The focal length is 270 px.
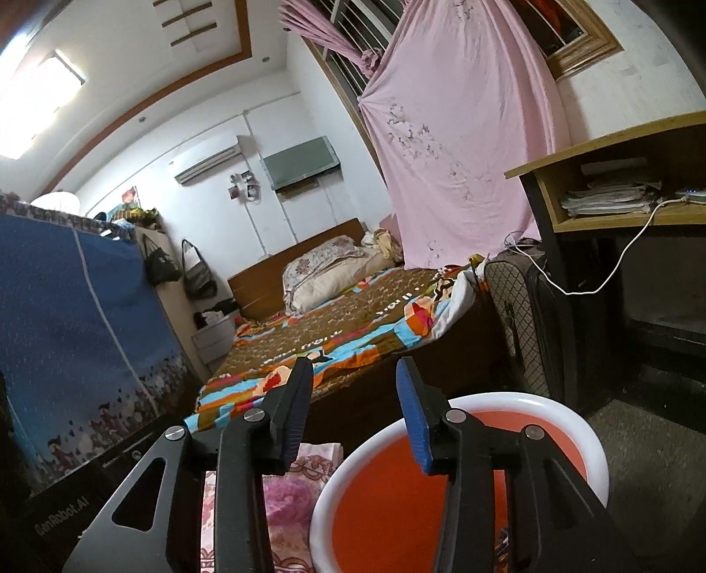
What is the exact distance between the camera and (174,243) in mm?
2383

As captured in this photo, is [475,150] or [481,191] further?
[481,191]

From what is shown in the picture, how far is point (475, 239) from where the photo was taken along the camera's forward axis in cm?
118.1

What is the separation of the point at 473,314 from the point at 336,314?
861mm

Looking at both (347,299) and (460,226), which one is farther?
(347,299)

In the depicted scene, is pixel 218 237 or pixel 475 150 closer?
pixel 475 150

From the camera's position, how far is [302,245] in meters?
2.567

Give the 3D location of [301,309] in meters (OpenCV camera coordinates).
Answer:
(-0.354, 0.112, 1.956)

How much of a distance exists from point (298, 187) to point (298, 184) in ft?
0.129

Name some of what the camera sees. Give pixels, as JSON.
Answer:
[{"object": "basin", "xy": [573, 429]}]

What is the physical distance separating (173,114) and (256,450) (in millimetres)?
3677

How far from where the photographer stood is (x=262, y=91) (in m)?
2.403

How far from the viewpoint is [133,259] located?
148.9 centimetres

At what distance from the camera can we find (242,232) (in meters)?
2.528

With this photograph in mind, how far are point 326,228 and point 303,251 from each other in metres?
0.339

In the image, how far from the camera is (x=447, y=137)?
1.025 metres

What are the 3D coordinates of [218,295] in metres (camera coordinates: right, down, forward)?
(-1.328, 0.013, 2.511)

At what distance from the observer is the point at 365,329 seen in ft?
3.312
